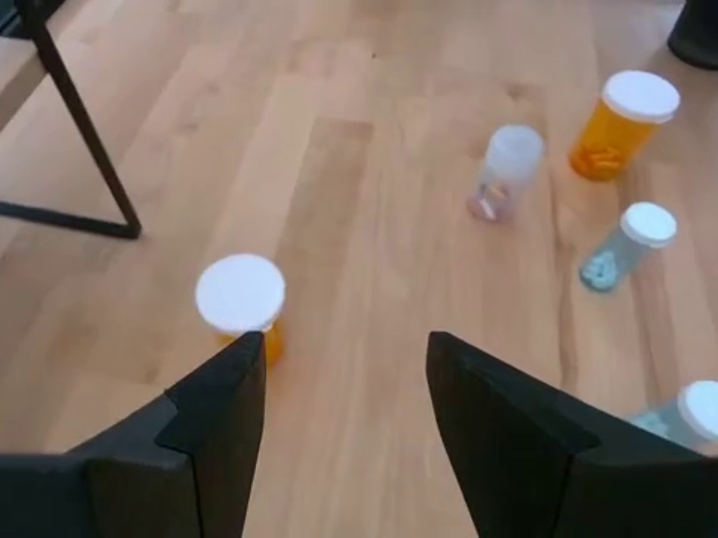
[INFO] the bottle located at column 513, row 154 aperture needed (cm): 3
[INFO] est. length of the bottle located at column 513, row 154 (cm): 7
